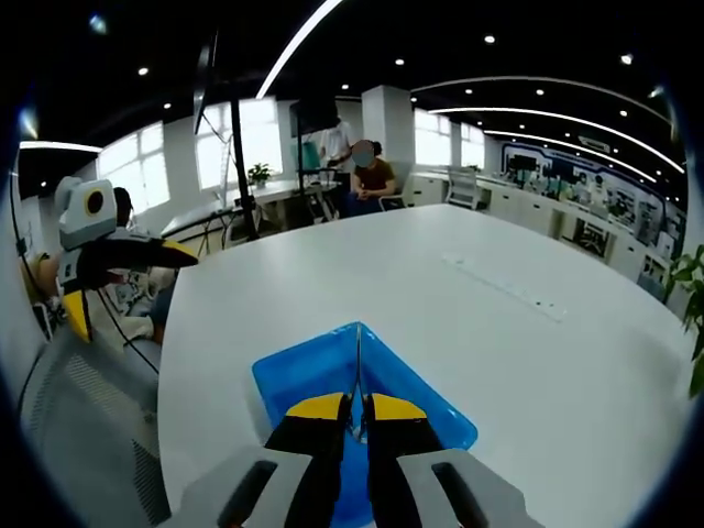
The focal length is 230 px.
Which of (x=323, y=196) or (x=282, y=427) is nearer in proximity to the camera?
(x=282, y=427)

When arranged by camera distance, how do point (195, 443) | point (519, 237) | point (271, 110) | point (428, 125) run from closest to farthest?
point (195, 443), point (519, 237), point (271, 110), point (428, 125)

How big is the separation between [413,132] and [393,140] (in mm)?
533

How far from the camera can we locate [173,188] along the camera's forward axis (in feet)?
9.617

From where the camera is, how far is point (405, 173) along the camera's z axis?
2074 mm

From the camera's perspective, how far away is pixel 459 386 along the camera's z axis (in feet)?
0.716

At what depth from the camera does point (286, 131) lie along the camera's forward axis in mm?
3582

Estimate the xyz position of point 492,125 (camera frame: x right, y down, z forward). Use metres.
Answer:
(3.750, -4.264, 4.473)

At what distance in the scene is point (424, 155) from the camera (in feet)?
15.325

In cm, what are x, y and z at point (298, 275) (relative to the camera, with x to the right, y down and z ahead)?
(-11.4, -1.2, 46.0)

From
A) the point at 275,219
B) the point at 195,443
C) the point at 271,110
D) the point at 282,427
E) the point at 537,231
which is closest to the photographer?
the point at 282,427

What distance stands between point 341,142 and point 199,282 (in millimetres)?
2380

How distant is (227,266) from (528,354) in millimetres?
636

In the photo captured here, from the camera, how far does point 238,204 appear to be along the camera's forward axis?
2.550 feet

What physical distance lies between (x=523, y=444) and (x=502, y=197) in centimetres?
267.5

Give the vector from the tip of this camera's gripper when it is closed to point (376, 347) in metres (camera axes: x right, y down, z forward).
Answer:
(0.017, 0.001, 0.091)

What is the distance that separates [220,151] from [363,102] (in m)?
2.758

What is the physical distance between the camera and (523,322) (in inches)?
11.55

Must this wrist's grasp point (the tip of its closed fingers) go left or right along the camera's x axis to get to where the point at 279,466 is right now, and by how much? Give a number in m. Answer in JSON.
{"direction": "left", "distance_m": 0.024}

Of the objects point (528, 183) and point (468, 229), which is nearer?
point (468, 229)

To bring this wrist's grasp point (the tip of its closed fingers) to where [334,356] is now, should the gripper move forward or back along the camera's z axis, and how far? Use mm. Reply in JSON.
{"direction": "forward", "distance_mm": 116}

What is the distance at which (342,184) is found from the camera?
2.343m

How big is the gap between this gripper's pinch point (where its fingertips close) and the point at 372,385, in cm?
11.0

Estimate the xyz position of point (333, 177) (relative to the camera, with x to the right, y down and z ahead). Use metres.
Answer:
(-0.229, -1.109, 2.302)

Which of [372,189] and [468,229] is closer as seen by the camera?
[468,229]

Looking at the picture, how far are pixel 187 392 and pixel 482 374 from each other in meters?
0.357

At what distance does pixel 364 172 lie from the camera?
2.043m
